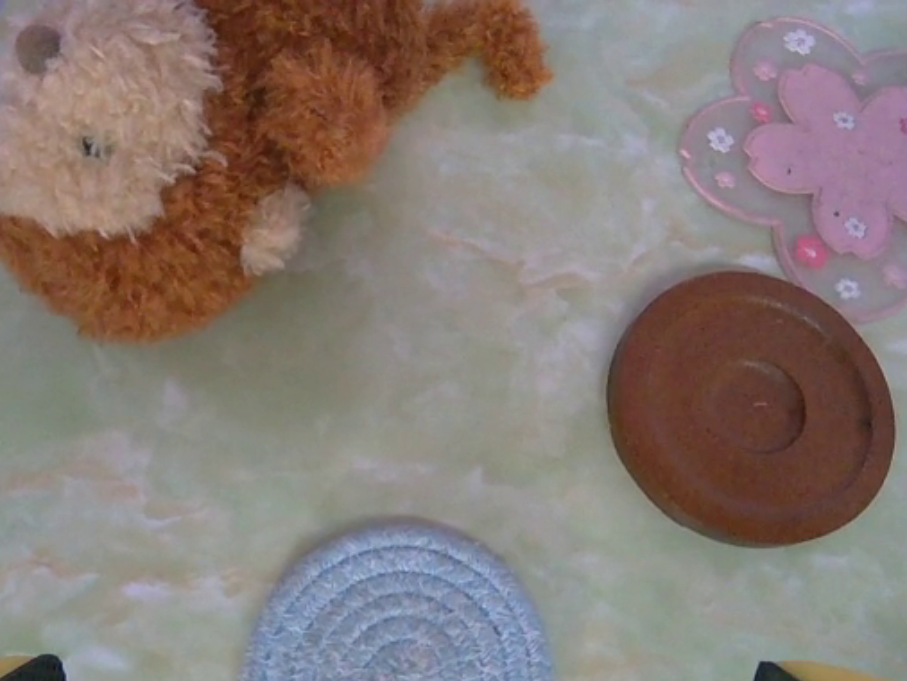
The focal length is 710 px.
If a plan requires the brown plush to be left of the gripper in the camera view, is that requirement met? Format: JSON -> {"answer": "yes"}
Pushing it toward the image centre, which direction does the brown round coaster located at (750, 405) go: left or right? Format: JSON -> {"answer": "left"}
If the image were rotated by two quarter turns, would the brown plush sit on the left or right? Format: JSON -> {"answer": "right"}
